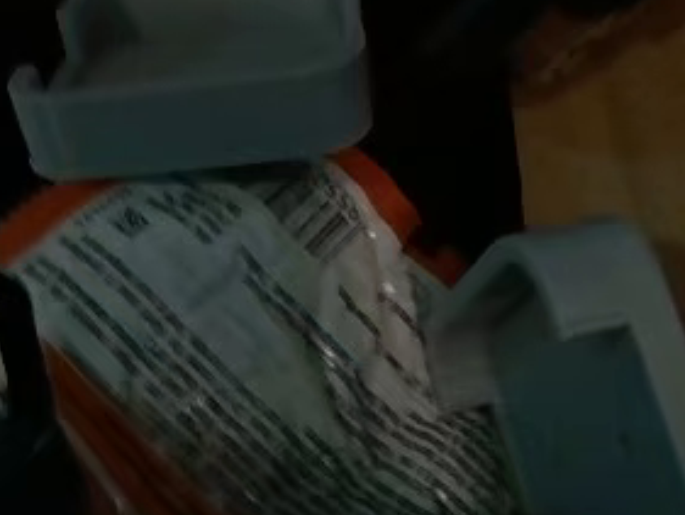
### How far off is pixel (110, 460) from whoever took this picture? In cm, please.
Looks like 9.6 centimeters.

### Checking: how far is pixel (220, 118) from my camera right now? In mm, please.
Pixel (220, 118) sits about 105 millimeters away.

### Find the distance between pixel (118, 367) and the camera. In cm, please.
Roughly 10.4 centimeters from the viewpoint.

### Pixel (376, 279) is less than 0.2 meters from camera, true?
yes

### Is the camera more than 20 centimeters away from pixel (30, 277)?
no

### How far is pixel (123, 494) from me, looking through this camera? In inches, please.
3.8 inches from the camera.

